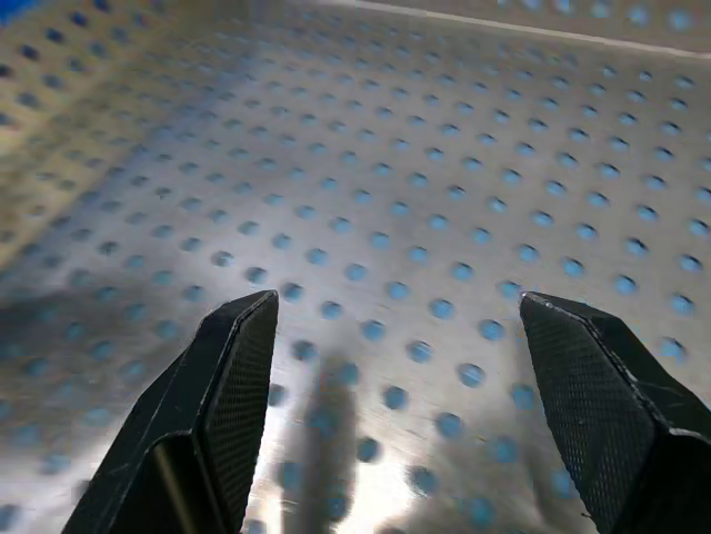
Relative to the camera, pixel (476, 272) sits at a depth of 132 mm.
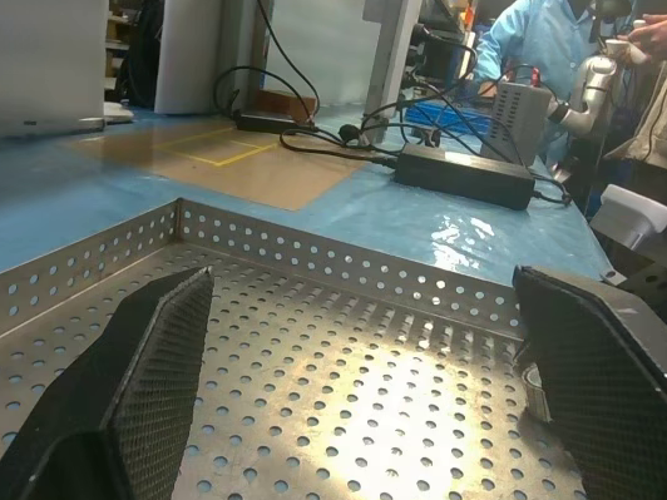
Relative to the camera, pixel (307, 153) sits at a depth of 847 mm.
